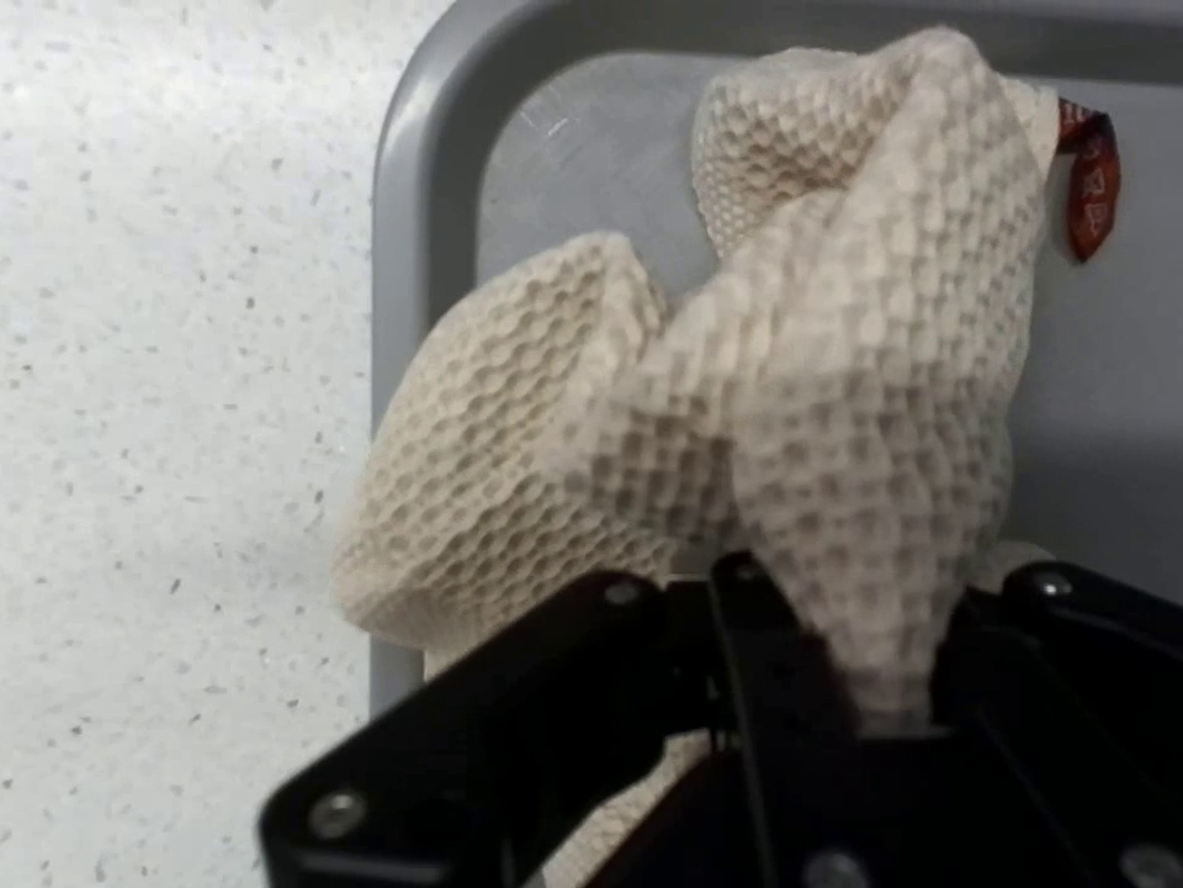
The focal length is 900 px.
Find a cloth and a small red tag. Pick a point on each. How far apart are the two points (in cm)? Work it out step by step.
Cloth: at (889, 295), depth ~ 12.3 cm
Small red tag: at (1094, 184), depth ~ 20.4 cm
Offset in the image plane ~ 8.0 cm
Depth offset = 20.4 - 12.3 = 8.1 cm
Straight-line distance = sqrt(offset in the image plane**2 + depth offset**2) = sqrt(8.0**2 + 8.1**2) = 11.4 cm
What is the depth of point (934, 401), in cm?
12.3
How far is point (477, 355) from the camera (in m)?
0.145
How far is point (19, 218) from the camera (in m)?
0.199
